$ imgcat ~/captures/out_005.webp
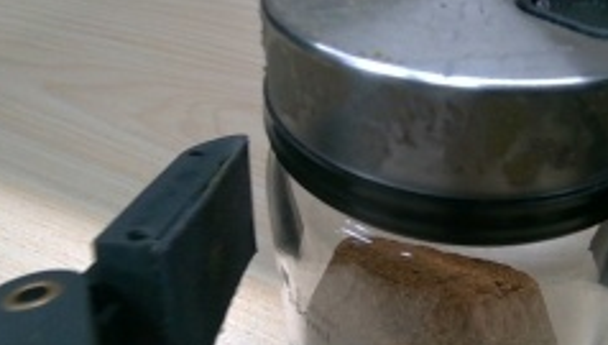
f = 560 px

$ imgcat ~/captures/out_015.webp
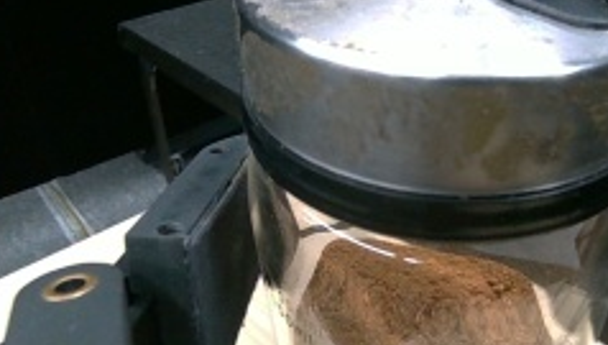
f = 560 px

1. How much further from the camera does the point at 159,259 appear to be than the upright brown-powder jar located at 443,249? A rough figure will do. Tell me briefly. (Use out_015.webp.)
My estimate is 2 centimetres.
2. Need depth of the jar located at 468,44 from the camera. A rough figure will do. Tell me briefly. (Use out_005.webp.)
5 centimetres, roughly.
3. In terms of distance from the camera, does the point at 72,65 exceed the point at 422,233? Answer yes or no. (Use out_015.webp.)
yes
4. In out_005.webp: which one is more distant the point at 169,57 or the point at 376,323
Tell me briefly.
the point at 169,57
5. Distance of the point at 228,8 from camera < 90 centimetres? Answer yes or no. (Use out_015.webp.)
yes
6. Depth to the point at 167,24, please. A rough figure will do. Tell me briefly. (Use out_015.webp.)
It's about 35 centimetres away.
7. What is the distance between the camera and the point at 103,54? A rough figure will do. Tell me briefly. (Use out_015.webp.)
110 centimetres or so.
